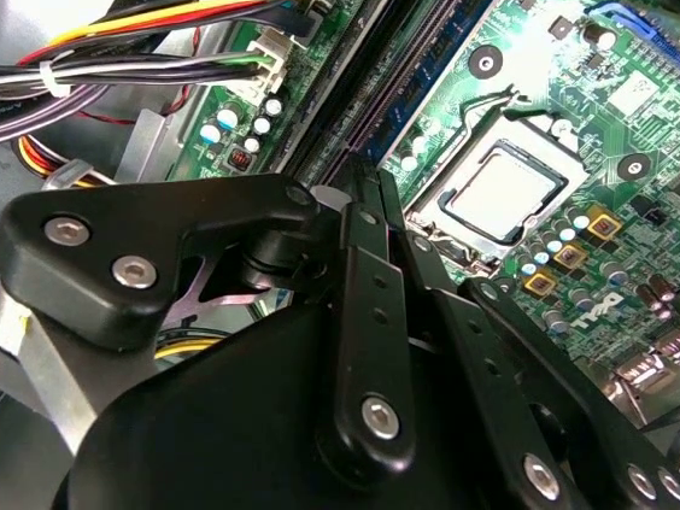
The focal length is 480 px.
<question>check: width of the processor socket seen at (513, 175) < 10 cm?
(1) No
(2) Yes</question>
<answer>(2) Yes</answer>
